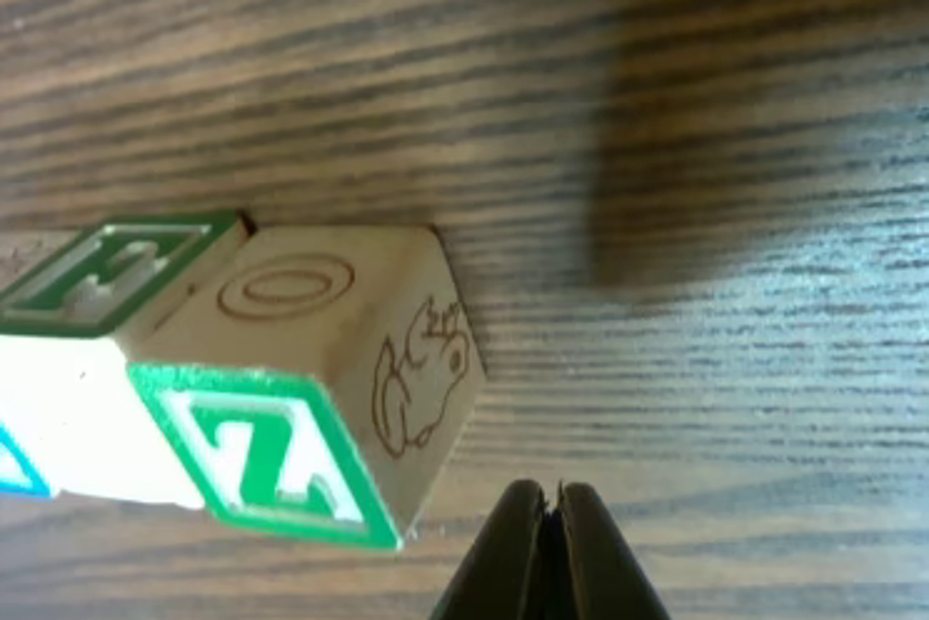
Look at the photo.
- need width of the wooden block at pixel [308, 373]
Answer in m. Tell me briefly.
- Measured across, the wooden block at pixel [308, 373] comes to 0.044 meters.
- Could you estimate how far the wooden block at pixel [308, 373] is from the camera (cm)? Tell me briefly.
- The wooden block at pixel [308, 373] is at a depth of 8.8 centimeters.
